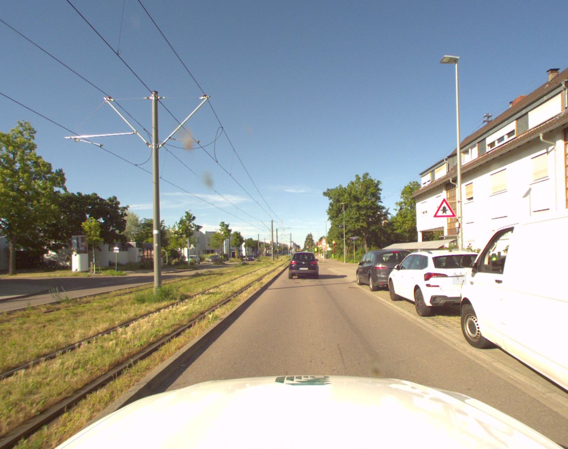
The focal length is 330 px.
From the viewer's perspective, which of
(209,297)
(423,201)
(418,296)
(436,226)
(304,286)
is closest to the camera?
(418,296)

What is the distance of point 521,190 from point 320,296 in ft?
45.3

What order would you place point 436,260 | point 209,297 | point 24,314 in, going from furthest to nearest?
point 209,297
point 24,314
point 436,260

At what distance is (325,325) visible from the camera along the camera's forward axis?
6.98 meters

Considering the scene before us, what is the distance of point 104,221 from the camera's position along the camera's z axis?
126ft

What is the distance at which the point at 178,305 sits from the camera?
1010 cm

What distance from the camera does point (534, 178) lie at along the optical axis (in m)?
16.8

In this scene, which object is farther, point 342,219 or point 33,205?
point 342,219

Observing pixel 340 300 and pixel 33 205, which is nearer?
pixel 340 300

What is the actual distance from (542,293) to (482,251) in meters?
1.82

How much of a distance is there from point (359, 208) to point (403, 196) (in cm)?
848

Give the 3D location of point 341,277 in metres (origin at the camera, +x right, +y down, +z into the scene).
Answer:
(3.85, 3.46, 21.32)

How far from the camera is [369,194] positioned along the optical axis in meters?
46.8

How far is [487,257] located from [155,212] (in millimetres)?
10279

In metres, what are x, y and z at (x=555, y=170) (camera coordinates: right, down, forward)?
(12.88, -2.49, 15.29)

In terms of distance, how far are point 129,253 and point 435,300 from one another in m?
56.6

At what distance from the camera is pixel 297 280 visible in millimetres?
18620

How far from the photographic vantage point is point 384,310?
8.42 m

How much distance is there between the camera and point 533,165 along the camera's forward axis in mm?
16878

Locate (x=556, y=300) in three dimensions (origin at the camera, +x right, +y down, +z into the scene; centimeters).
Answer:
(245, 67, 281)

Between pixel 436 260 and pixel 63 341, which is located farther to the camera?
pixel 436 260

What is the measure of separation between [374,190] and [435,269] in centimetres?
3979

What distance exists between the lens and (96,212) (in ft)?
124
